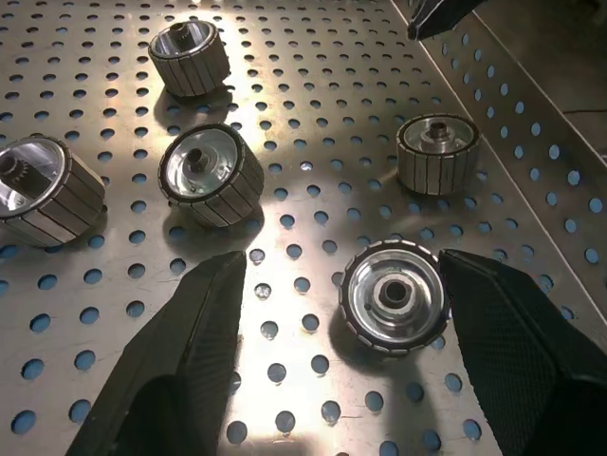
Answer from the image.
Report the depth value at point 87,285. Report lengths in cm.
13.3 centimeters.

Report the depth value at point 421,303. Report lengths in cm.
11.6 centimeters.

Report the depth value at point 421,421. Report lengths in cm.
12.1 centimeters.

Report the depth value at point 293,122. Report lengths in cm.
19.4 centimeters.

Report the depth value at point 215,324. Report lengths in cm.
7.6 centimeters.

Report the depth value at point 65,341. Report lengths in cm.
12.2 centimeters.

